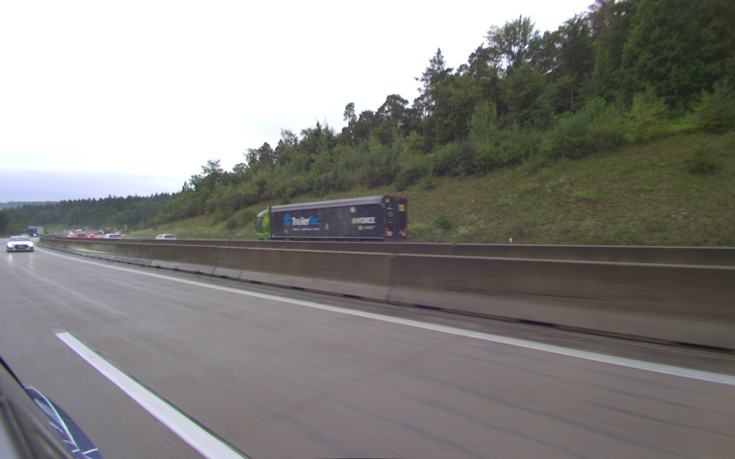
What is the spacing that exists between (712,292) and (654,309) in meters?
0.65

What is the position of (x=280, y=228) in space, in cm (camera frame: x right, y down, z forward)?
(-736, 1, 3431)

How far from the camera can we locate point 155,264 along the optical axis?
17206 millimetres

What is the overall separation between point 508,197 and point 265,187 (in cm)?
4726

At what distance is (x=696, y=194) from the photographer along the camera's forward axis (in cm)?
2486

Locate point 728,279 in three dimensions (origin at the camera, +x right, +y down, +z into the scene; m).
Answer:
(4.51, 0.61, 4.69)

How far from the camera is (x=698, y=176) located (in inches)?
1026

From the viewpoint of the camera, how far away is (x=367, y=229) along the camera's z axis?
26.9 m

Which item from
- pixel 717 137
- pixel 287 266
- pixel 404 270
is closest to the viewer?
pixel 404 270

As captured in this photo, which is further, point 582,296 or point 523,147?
point 523,147

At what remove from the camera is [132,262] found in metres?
19.3

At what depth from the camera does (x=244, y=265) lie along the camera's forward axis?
1212 cm

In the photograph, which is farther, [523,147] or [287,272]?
[523,147]

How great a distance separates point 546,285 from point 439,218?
2852 centimetres

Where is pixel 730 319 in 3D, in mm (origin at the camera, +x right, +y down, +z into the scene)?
(4525, 1091, 4688)

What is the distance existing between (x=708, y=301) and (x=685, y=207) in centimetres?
2530

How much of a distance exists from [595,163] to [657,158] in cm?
420

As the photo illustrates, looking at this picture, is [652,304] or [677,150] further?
[677,150]

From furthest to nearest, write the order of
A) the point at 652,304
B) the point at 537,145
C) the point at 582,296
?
the point at 537,145, the point at 582,296, the point at 652,304

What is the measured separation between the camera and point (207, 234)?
68528 mm

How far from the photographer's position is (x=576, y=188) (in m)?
30.5

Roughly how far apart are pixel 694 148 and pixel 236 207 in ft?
222

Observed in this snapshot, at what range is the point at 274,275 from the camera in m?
10.9
